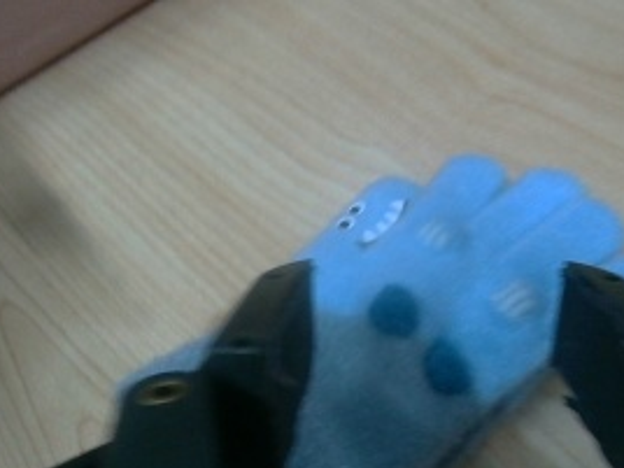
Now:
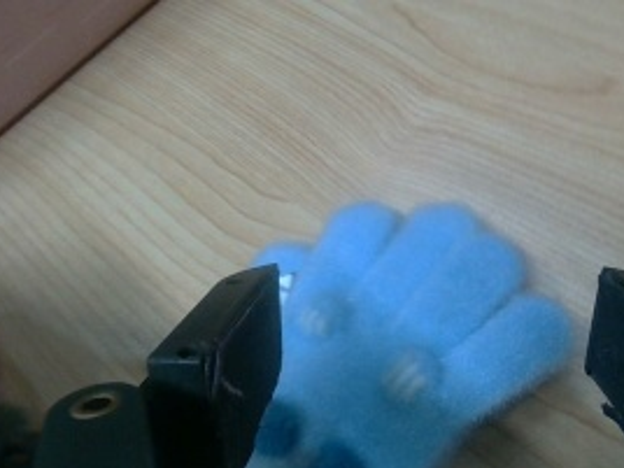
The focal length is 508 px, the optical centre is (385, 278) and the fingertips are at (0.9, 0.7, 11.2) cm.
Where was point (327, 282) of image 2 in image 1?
[445, 211]
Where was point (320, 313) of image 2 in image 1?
[442, 230]
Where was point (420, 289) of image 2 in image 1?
[532, 233]
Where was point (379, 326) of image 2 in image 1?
[492, 256]
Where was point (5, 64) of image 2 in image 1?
out of view
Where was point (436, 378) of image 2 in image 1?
[543, 305]
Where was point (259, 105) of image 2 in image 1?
[336, 59]
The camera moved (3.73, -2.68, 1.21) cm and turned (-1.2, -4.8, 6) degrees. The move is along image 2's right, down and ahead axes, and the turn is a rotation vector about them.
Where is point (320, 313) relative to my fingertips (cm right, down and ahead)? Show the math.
Same point in image 1: (442, 230)
Lens distortion: small
Without the rotation = (442, 230) rotated by (1.2, 4.8, -6) degrees = (480, 211)
Parallax in x = 480 - 320 = 160 px
Pixels from centre = 480 - 385 = 95 px
Depth = (focal length * move right - pixels from centre * move ahead) / parallax = (508 * 3.73 - 95 * 1.21) / 160 = (1894.84 - 114.95) / 160 = 1779.89 / 160 = 11.1 cm
Right of the camera = (x - centre x) * depth / focal length = (320 - 385) * 11.1 / 508 = -1.4 cm
Down from the camera = (y - centre y) * depth / focal length = (313 - 278) * 11.1 / 508 = 0.8 cm
Offset = (right, down, depth) - fingertips = (-1.4, 0.8, 11.1) - (0.9, 0.7, 11.2) = (-2.3, 0.1, -0.1) cm
Is that point where the fingertips would close? maybe
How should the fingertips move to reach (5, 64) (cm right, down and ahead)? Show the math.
Same point in image 1: out of view, so can't triangulate
Depth by eye ~ 21.9 cm
Right of the camera ~ -16.6 cm
Down from the camera ~ -9.4 cm
Offset = (right, down, depth) - fingertips = (-16.6, -9.4, 21.9) - (0.9, 0.7, 11.2) = (-17.5, -10.1, 10.7) cm
Is that point where the fingertips would close? no
